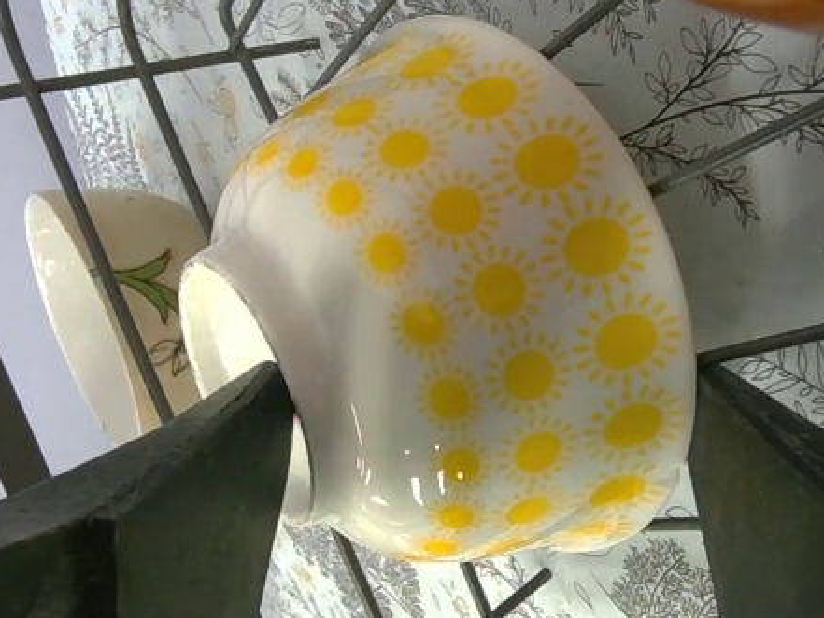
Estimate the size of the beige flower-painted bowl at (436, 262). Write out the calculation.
Real span ≈ 9.5 cm
Opposite edges: (303, 105), (597, 546)
Apparent span = sqrt((597 - 303)^2 + (546 - 105)^2) = 530 px
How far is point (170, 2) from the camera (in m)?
0.318
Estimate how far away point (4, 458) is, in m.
0.190
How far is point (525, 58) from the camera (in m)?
0.138
